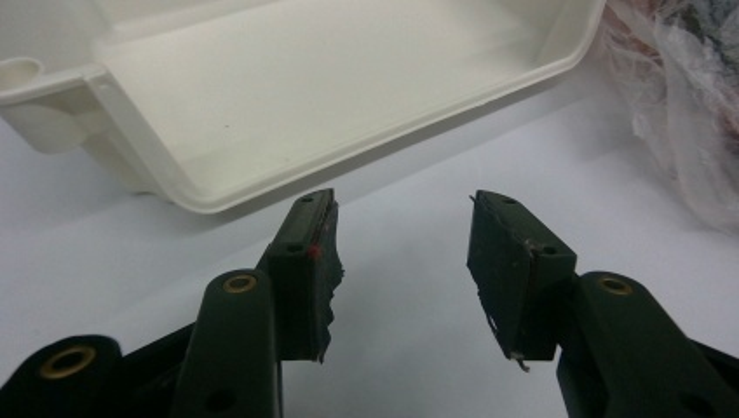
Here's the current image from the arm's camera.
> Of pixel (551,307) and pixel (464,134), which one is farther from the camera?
That would be pixel (464,134).
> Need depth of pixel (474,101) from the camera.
Somewhere near 20.1cm.
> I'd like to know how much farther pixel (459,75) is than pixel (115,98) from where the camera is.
Close to 12.5cm.
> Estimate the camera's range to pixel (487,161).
20.7cm from the camera.
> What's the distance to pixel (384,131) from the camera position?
Somewhere near 18.8cm.
